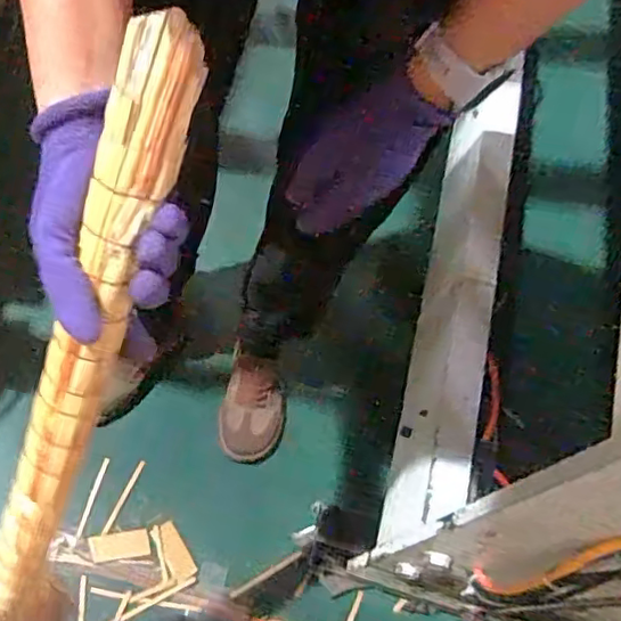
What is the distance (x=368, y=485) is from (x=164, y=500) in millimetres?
316

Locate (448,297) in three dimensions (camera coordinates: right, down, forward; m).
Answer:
(0.175, -0.009, 0.974)

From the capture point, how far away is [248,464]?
1028 mm

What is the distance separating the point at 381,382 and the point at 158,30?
84.1 centimetres

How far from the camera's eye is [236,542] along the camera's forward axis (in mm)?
959

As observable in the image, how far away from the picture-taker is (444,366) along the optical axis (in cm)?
89.2

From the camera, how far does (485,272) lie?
931 millimetres

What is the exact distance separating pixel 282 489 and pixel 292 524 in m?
0.06

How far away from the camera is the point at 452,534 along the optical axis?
0.70m

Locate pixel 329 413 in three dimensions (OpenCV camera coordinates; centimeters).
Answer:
(2.2, 17.1, 107.3)

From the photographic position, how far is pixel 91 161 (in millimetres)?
354

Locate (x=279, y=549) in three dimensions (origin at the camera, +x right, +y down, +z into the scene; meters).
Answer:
(-0.051, 0.366, 0.967)

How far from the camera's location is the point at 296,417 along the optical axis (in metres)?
1.07

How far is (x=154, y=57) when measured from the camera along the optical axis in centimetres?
31.6

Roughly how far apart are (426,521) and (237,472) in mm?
359

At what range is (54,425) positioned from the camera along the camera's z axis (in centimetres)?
40.7
